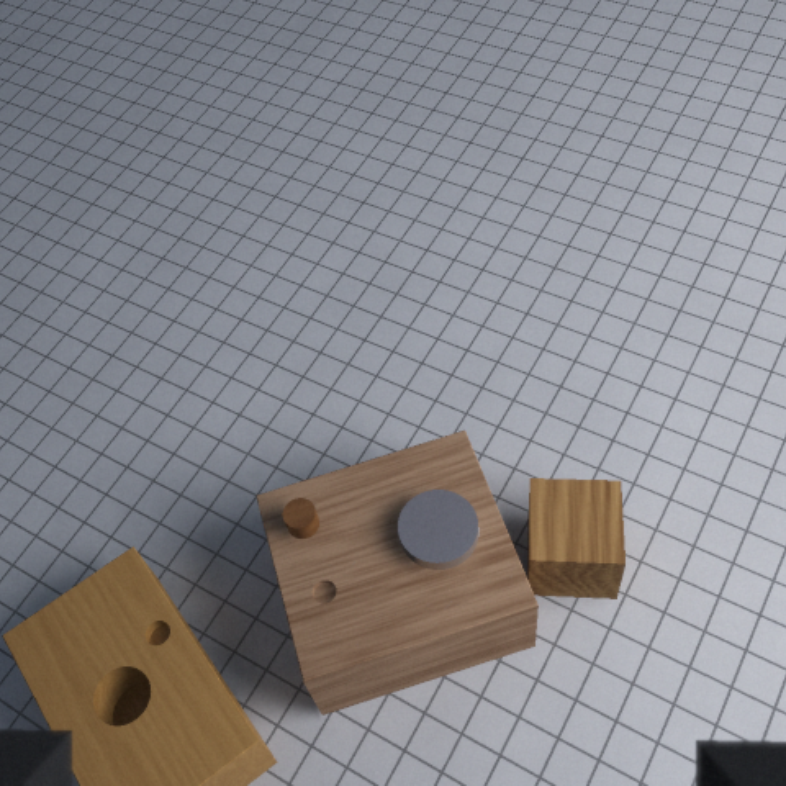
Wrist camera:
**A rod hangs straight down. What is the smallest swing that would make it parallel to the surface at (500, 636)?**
0°

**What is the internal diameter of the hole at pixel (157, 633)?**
11 mm

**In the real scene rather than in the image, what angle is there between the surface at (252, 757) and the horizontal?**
89°

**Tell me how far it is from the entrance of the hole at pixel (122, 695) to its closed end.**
24 mm

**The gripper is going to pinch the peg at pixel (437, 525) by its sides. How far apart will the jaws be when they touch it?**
34 mm

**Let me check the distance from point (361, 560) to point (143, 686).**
115 mm

